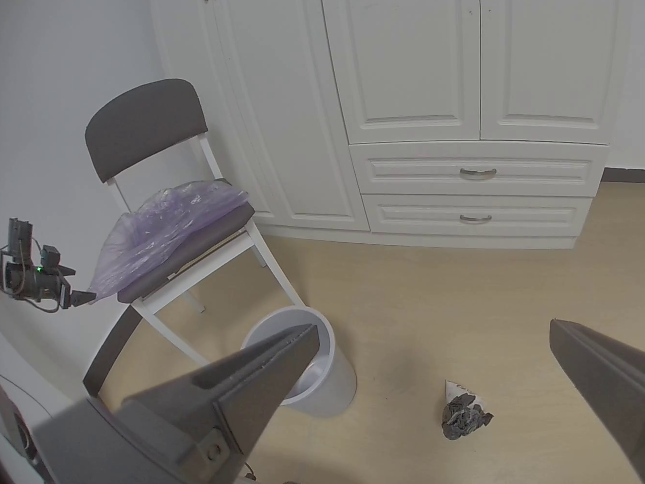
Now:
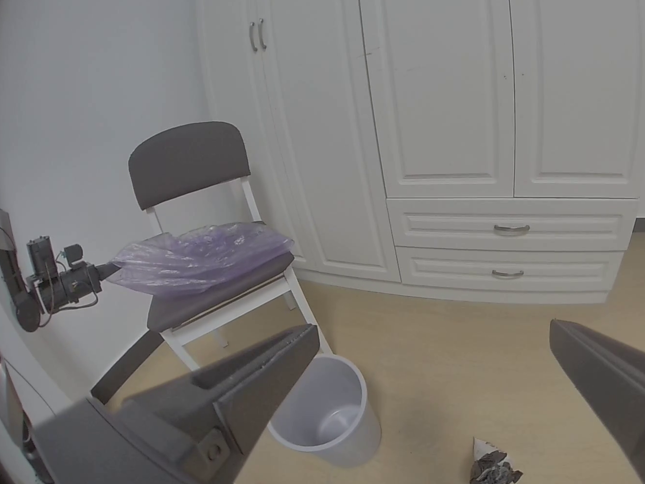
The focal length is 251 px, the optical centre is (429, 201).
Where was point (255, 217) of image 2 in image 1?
[217, 174]
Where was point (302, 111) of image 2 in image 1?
[256, 58]
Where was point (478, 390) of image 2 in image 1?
[448, 334]
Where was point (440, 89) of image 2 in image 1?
[400, 26]
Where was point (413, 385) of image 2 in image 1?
[385, 332]
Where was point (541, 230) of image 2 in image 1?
[508, 174]
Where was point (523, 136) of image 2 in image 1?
[489, 76]
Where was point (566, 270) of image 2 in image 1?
[534, 215]
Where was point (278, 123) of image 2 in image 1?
[233, 74]
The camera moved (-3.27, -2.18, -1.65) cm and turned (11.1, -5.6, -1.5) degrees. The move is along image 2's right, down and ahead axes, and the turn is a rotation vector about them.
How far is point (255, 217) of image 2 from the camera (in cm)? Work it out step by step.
Match in image 1: (217, 174)
Lens distortion: too large to triangulate
Depth ≈ 77.0 cm
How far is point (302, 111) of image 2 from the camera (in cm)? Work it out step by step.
Match in image 1: (256, 58)
Lens distortion: too large to triangulate
Depth ≈ 74.8 cm
